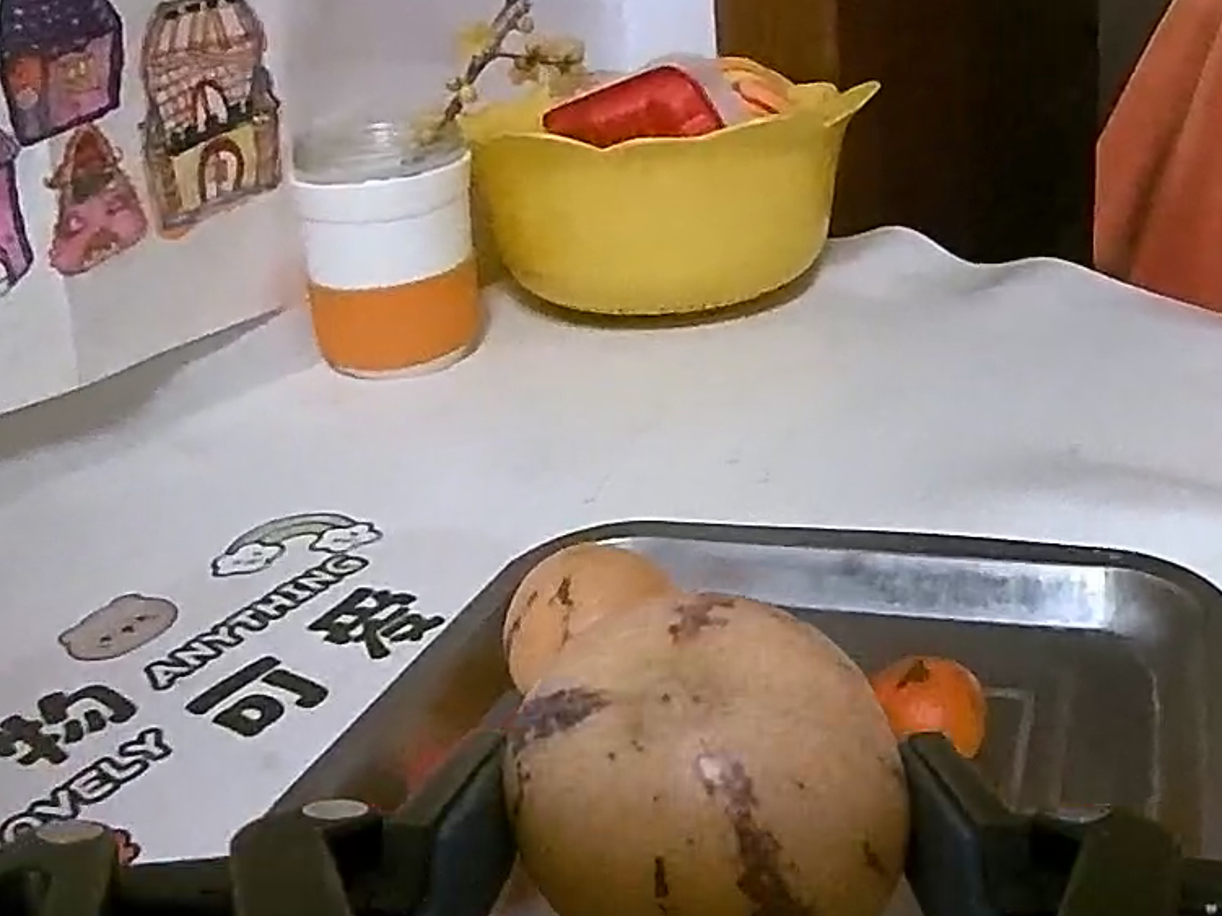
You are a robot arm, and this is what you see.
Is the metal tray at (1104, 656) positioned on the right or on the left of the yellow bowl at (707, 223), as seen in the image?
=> right
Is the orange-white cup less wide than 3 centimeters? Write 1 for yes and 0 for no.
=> 0
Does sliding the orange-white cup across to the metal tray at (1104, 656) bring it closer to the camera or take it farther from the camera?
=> closer
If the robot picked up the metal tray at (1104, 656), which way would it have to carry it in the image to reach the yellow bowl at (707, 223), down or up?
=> up
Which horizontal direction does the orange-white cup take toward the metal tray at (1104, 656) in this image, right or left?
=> right
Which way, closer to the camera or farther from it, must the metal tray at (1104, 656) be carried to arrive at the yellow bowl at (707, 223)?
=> farther
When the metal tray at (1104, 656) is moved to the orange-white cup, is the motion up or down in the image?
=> up
